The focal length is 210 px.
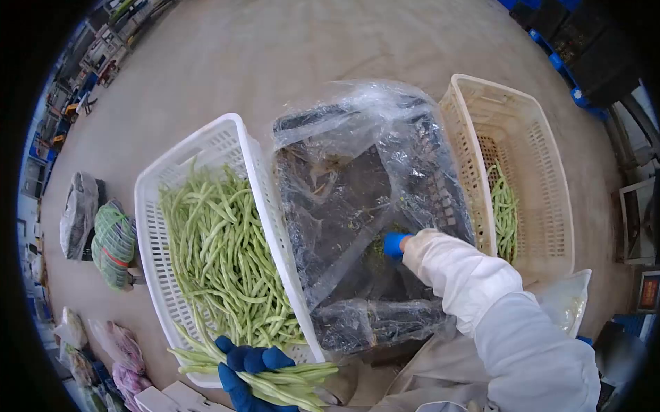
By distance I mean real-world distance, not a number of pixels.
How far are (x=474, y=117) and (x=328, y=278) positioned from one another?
0.729m

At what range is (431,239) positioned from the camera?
0.363 m

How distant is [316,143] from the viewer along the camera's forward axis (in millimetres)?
456

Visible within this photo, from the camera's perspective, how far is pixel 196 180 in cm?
56.8

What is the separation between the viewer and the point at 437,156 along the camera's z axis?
41.2 cm

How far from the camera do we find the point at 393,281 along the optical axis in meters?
0.575

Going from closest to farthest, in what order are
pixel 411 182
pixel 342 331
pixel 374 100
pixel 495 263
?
1. pixel 495 263
2. pixel 342 331
3. pixel 374 100
4. pixel 411 182

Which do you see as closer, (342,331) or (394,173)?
(342,331)

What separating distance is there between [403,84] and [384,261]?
506mm

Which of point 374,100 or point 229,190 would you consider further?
point 229,190

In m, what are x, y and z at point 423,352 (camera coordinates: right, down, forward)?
(0.235, 0.374, 0.413)

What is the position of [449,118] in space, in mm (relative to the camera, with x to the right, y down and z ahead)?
(333, -254, 504)

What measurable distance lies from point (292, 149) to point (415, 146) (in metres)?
0.271

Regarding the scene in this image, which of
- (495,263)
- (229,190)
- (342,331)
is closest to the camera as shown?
(495,263)

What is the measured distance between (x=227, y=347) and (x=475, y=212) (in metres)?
0.549

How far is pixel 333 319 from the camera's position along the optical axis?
37.1 cm

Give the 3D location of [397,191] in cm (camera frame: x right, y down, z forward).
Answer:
(16.9, -3.8, 51.9)

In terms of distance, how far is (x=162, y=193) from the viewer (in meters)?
0.496

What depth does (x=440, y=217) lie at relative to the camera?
453mm

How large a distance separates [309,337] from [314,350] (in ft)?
0.092

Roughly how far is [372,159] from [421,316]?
1.324ft

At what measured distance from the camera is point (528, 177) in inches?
21.38

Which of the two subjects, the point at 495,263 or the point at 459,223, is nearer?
the point at 495,263
